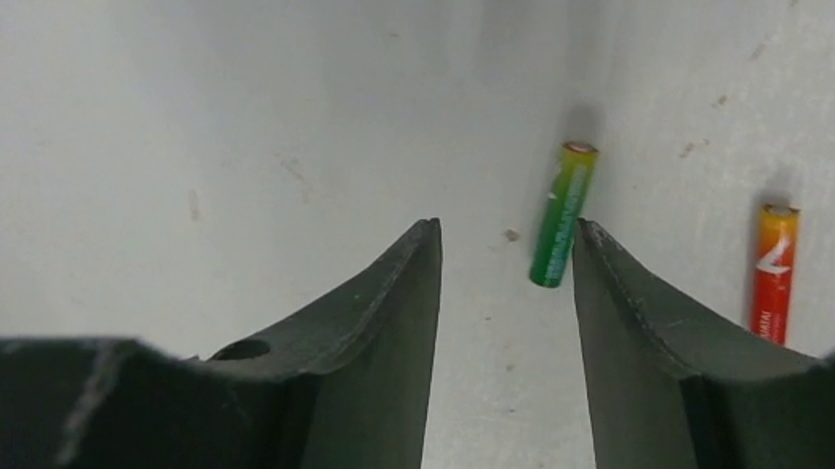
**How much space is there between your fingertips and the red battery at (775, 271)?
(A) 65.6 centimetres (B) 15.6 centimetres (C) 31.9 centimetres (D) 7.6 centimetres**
D

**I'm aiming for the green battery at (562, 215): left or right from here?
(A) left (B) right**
B

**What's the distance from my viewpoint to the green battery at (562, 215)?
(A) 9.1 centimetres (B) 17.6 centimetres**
B

